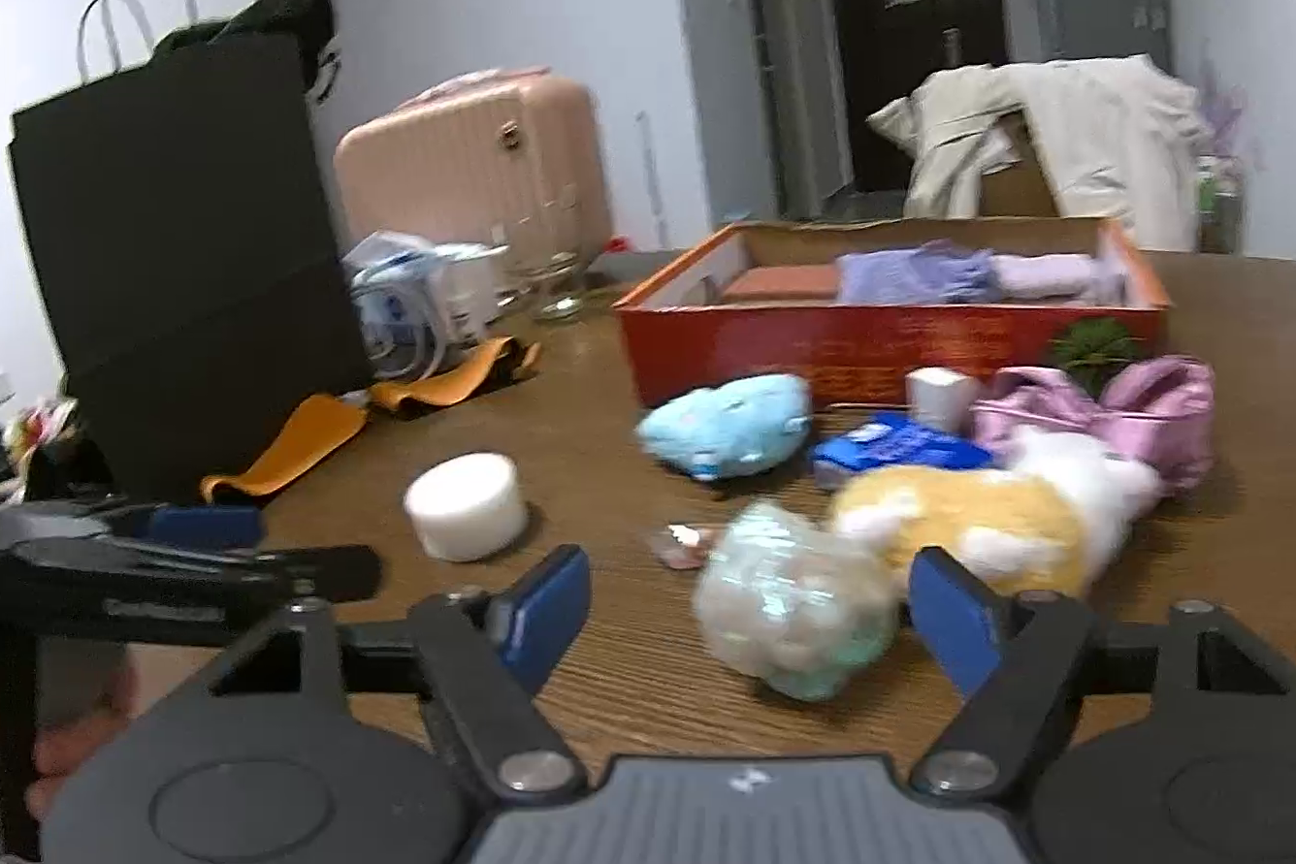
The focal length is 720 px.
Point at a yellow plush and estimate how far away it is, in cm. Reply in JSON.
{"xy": [993, 524], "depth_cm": 22.7}
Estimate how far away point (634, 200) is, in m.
3.055
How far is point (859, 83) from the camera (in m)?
4.528
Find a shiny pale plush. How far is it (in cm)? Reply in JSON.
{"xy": [797, 602], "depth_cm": 21.8}
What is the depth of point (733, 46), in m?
3.140
